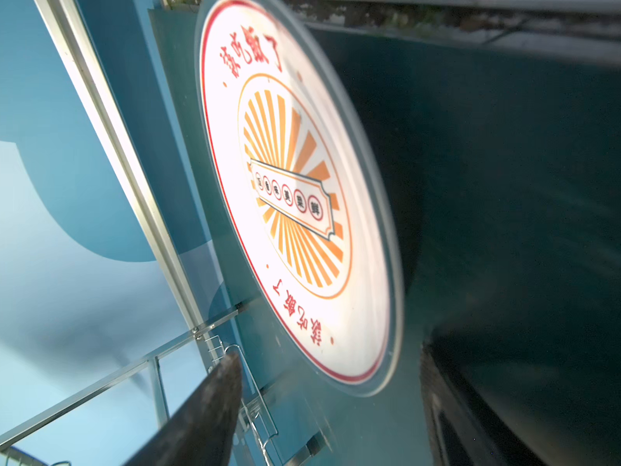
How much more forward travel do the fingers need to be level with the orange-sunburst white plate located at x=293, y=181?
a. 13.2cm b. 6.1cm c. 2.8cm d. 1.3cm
b. 6.1cm
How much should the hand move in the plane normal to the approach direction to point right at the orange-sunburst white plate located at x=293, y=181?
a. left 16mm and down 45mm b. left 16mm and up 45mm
b. left 16mm and up 45mm
